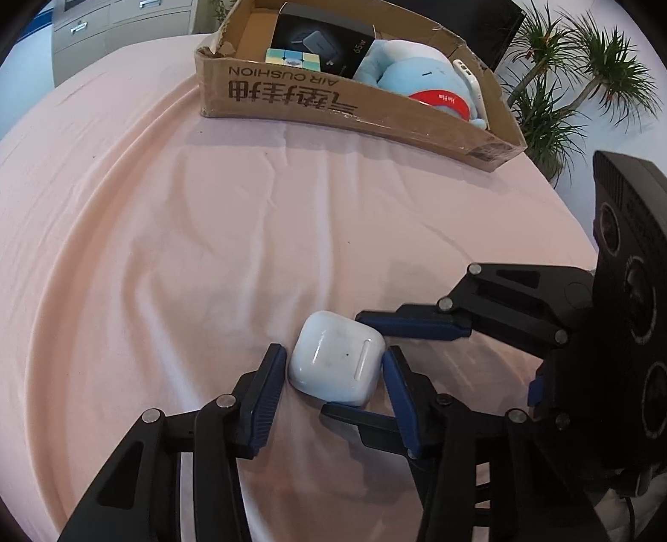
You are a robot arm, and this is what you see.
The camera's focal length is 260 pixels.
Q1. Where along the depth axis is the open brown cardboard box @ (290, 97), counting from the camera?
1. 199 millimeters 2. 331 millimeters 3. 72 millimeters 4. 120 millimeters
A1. 1. 199 millimeters

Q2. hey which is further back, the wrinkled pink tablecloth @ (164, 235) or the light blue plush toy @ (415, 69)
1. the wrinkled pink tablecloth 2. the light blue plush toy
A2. 2. the light blue plush toy

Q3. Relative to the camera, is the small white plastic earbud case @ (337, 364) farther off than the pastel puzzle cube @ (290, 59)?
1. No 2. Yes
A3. 1. No

